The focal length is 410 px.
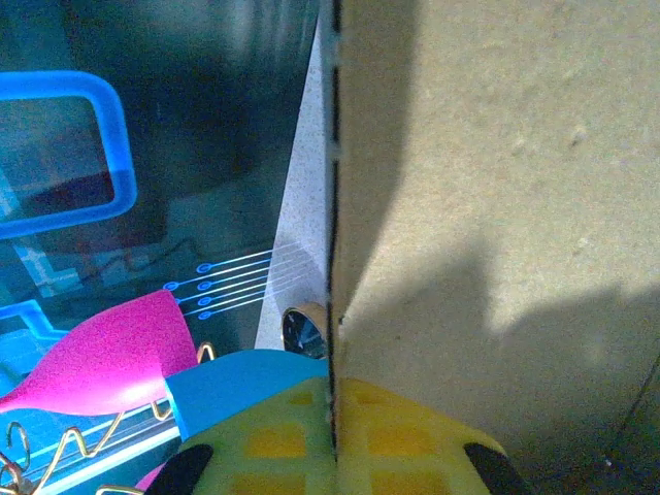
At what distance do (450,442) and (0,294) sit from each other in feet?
1.381

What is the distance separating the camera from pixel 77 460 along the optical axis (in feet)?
2.156

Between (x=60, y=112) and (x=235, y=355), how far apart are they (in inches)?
7.81

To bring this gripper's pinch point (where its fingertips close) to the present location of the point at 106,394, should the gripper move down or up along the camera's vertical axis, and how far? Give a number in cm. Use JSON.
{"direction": "down", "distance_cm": 6.6}

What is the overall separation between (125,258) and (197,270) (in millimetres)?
86

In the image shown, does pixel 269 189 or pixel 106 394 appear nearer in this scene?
pixel 106 394

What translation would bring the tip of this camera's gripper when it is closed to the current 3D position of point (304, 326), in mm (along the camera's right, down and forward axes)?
(-30, 45, 336)

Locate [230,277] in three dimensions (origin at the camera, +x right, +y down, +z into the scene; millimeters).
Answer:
(-126, 33, 504)

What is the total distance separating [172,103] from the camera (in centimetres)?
29.3

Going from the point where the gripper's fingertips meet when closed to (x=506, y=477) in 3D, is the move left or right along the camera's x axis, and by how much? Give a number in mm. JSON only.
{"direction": "right", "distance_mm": 23}

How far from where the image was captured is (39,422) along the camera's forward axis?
542mm

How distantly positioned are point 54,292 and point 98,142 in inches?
6.89

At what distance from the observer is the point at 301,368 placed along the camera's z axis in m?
0.296

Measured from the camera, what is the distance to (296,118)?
0.360 metres

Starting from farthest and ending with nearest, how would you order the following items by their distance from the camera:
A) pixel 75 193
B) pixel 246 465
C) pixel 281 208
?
1. pixel 281 208
2. pixel 75 193
3. pixel 246 465

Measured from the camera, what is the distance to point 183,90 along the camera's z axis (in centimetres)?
28.9

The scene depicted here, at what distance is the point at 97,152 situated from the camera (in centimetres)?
29.3

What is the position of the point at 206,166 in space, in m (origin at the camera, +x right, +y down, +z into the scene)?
(-0.109, -0.074, 0.352)

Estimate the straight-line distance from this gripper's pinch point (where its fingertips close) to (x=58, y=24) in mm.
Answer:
259

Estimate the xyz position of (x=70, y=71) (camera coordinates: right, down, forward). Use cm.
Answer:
(-16.0, -11.0, 24.5)

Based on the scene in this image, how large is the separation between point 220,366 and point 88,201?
0.175 m

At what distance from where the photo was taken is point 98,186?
12.39 inches

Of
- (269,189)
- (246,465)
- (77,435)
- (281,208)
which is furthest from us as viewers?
(281,208)

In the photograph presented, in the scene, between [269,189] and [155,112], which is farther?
[269,189]

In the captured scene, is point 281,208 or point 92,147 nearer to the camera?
point 92,147

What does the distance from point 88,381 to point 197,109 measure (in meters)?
0.211

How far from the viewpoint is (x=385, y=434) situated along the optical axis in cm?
6.9
